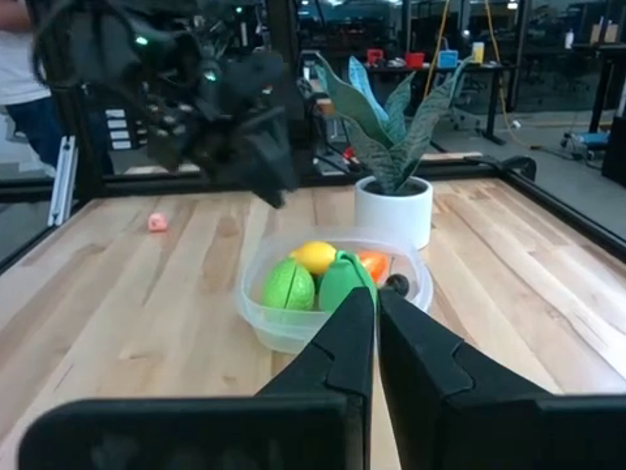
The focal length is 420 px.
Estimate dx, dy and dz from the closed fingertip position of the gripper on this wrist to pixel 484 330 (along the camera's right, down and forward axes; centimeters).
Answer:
(13.7, 6.8, 26.5)

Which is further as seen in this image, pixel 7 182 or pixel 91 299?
pixel 7 182

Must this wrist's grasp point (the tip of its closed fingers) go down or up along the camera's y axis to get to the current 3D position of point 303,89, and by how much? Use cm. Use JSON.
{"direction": "up", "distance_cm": 25.0}

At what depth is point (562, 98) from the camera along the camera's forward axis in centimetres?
447.9

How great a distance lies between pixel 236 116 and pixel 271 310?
0.174 m

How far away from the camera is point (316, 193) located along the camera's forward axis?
719mm

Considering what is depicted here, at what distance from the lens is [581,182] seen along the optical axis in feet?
10.527

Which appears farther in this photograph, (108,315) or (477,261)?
(477,261)

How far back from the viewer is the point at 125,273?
1.649 ft

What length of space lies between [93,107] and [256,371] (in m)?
0.565

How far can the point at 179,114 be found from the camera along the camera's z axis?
39.0cm

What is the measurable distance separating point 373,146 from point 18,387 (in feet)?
1.281

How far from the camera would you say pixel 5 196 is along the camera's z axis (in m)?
0.751

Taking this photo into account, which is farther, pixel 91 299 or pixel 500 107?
pixel 500 107

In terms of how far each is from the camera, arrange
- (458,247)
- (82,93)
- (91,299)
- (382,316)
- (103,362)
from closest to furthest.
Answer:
(382,316), (103,362), (91,299), (458,247), (82,93)

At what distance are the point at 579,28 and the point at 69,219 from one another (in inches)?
168.42

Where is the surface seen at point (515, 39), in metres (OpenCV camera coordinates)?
(2.036, -1.955, 4.085)

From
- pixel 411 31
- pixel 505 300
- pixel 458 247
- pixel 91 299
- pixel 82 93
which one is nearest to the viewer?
pixel 505 300

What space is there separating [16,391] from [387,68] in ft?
12.184

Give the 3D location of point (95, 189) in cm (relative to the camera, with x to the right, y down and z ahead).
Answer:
(-36.3, -7.6, 73.7)

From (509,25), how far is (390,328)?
4831mm

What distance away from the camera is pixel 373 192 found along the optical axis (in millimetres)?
536

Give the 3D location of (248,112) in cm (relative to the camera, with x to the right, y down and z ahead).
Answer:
(-5.7, -10.9, 38.4)

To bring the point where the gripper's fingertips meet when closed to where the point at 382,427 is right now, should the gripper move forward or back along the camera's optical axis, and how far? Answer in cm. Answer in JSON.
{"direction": "forward", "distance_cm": 18.0}

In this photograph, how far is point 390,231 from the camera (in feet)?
1.662

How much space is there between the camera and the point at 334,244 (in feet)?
1.523

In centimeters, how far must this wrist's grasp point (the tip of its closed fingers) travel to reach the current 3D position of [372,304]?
1.6
